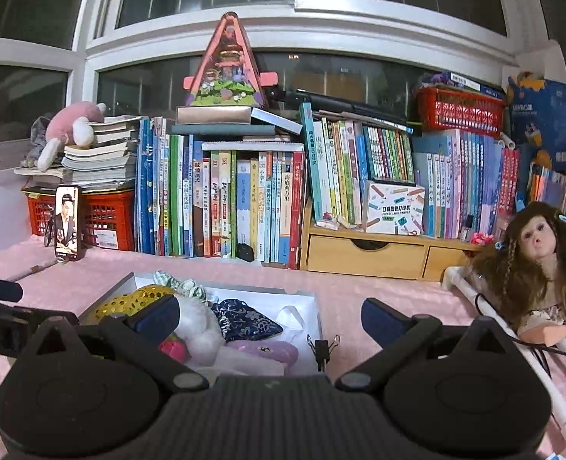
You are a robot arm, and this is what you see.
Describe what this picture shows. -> A pink-covered desk by a window holds rows of books, a white box of soft items, red baskets and a long-haired doll, with black gripper jaws in the foreground.
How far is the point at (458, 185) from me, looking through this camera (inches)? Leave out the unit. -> 20.4
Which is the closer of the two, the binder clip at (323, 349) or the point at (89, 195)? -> binder clip at (323, 349)
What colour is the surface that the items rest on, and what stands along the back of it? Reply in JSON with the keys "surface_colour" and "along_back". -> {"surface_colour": "pink", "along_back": "rows of books"}
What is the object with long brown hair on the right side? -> It is a doll.
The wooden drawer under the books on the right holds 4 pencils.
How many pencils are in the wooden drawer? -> 4 pencils
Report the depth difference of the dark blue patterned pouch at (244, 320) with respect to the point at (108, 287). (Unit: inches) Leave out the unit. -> -3.4
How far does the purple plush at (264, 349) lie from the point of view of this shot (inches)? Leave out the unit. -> 10.6
